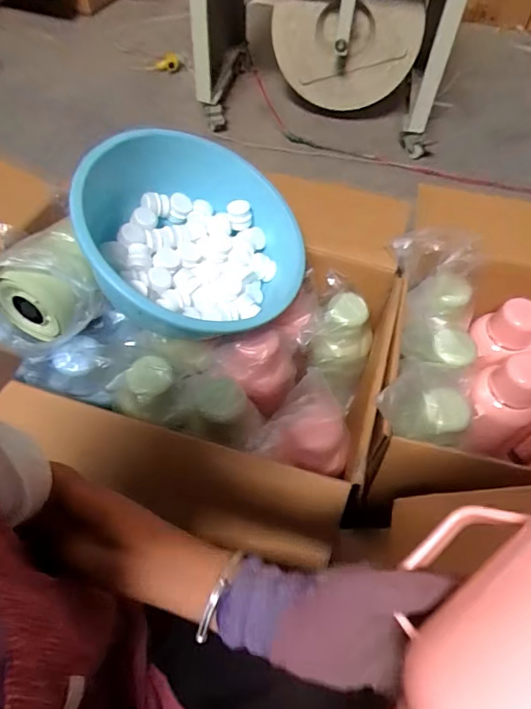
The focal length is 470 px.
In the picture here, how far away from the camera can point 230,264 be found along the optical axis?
814 millimetres

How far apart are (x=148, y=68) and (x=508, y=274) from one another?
75.99 inches

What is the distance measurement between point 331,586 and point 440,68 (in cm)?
154.3

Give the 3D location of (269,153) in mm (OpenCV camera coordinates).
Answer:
(16, -749, 1742)

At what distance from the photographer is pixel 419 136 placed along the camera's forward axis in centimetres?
156.6

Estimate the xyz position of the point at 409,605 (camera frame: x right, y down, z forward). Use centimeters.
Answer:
(9.7, 16.9, 31.5)

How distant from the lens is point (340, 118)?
178.5cm

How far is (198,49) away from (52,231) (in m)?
1.741

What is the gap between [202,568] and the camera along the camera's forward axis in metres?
0.346

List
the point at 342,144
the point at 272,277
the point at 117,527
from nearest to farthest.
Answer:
the point at 117,527, the point at 272,277, the point at 342,144

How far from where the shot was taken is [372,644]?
32.5 cm

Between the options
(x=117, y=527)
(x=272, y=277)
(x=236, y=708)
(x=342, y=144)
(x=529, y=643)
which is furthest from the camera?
(x=342, y=144)

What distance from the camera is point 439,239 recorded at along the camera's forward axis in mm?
854

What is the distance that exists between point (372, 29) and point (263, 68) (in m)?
0.608

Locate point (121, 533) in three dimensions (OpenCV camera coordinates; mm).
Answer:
(-111, 137, 361)

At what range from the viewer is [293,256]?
2.786 ft

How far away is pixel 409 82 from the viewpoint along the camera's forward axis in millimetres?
1571

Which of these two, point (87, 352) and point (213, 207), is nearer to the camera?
point (87, 352)

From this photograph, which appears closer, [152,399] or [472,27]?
[152,399]

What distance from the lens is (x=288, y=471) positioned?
2.125 feet

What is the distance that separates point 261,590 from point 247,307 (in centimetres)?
51.1

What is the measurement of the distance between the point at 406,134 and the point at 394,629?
5.272 feet

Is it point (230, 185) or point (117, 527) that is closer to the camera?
point (117, 527)
